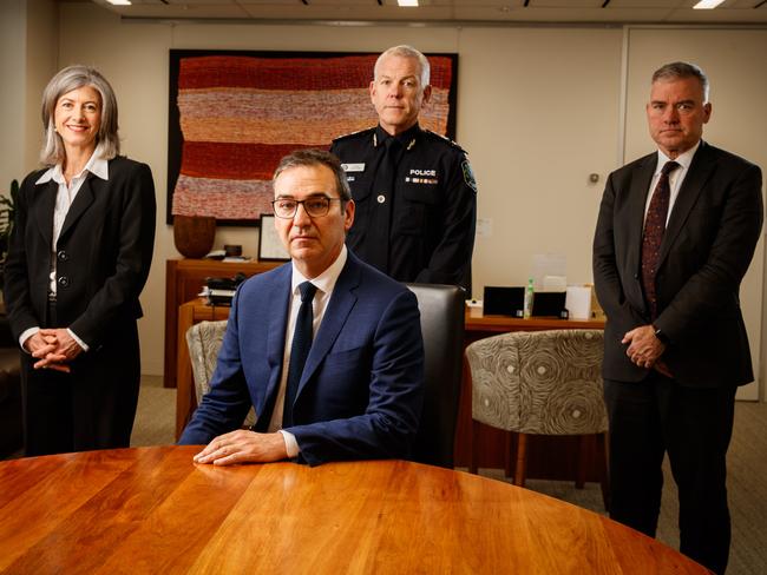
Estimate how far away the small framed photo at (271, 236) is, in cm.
616.4
